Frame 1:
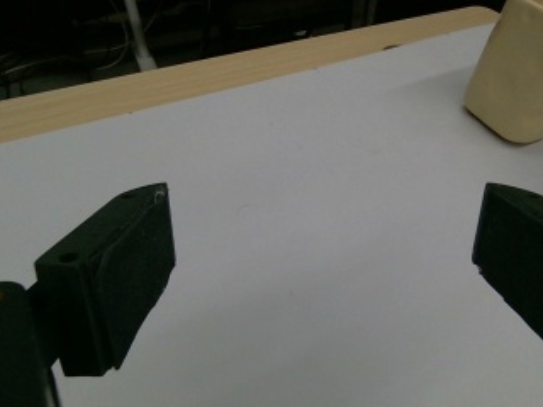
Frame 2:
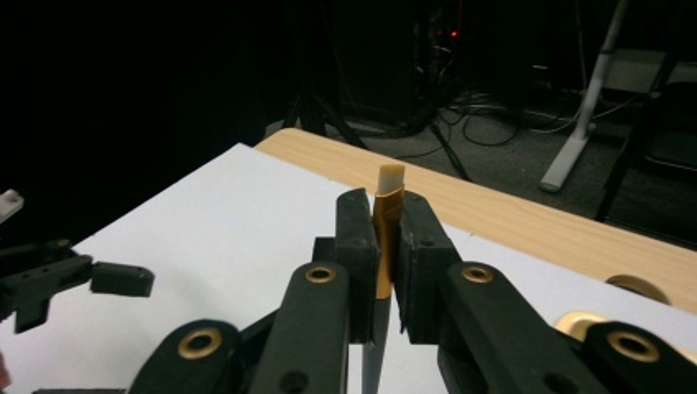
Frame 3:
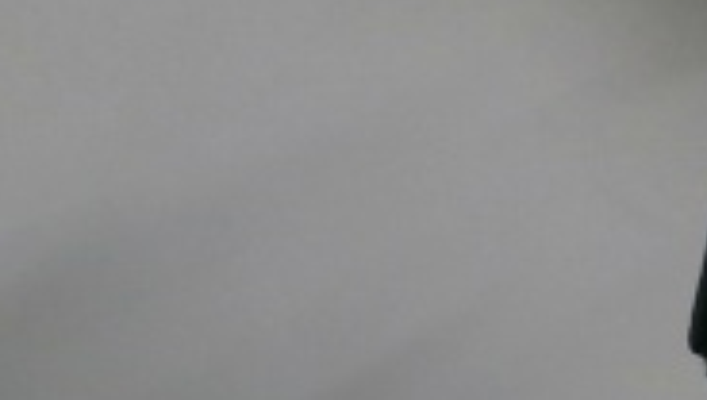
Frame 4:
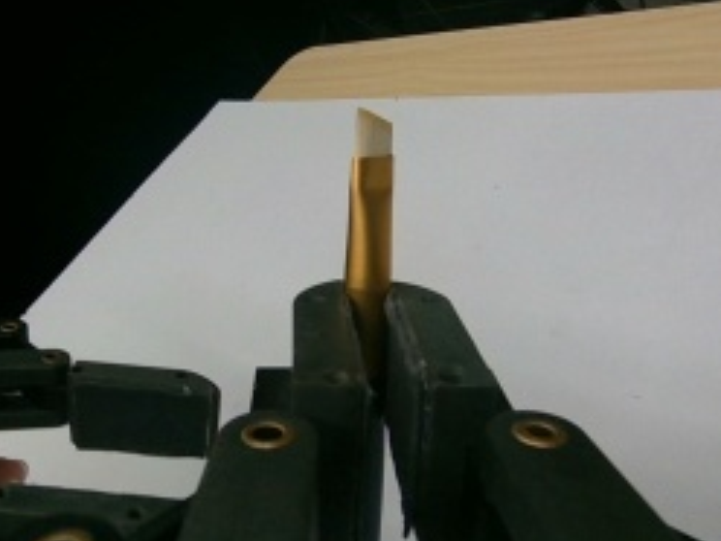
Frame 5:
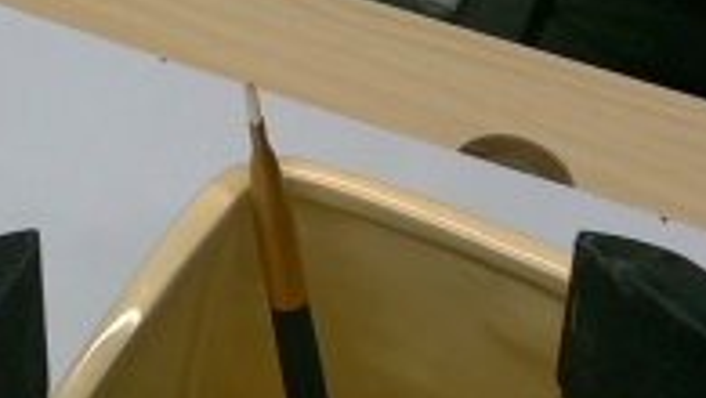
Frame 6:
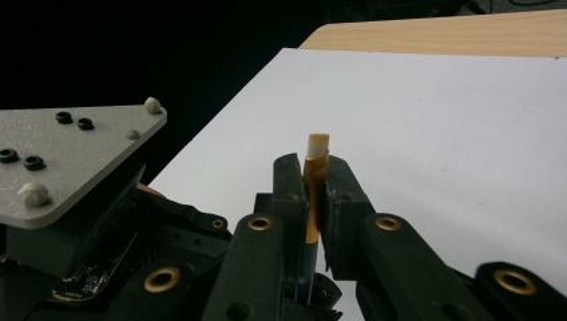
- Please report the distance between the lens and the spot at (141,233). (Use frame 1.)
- roughly 8.4 centimeters
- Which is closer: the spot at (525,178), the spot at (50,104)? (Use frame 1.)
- the spot at (525,178)
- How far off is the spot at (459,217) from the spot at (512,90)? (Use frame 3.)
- roughly 5.0 centimeters
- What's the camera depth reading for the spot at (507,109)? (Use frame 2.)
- roughly 186.0 centimeters
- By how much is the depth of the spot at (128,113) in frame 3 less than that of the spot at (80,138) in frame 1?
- 12.5 centimeters
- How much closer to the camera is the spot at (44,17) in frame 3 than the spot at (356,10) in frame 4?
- 131.4 centimeters
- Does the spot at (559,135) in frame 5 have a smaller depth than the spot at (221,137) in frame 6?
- yep
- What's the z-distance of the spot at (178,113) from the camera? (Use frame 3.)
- roughly 21.0 centimeters
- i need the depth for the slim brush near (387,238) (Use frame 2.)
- roughly 9.3 centimeters
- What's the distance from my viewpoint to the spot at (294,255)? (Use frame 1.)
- roughly 25.2 centimeters
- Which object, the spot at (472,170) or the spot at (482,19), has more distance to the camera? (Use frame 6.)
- the spot at (482,19)
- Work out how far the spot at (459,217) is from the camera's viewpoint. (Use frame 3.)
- roughly 21.6 centimeters
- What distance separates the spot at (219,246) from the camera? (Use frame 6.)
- roughly 14.1 centimeters
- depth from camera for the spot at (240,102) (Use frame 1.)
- roughly 36.8 centimeters
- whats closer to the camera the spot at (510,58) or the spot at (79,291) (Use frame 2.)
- the spot at (79,291)
